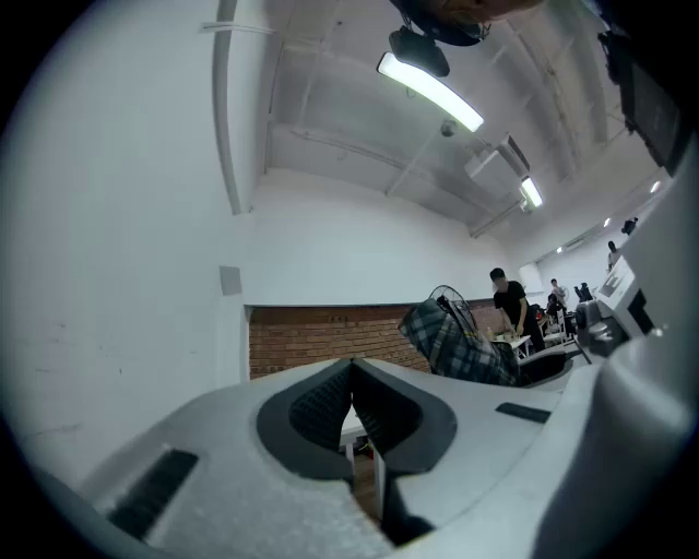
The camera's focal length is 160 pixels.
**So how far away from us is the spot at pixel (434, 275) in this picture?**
7.0 ft.

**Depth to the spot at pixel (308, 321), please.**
4.8 ft.

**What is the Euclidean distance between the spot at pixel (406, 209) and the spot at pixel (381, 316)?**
6.0 ft.

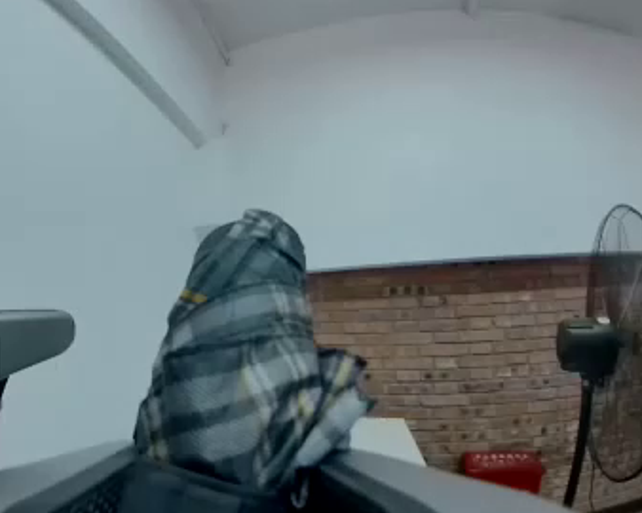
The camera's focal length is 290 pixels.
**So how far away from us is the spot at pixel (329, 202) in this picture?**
5.0 ft.

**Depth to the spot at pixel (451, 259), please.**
4.6 ft.

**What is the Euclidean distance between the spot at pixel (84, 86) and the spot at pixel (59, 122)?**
0.7 ft.

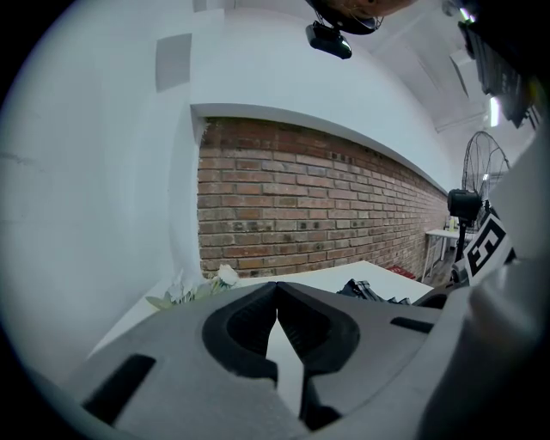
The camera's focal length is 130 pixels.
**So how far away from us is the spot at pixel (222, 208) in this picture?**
1.9 ft.

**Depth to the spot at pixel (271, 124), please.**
2.0 ft.

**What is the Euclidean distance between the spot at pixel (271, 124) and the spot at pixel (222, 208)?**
1.7 ft.

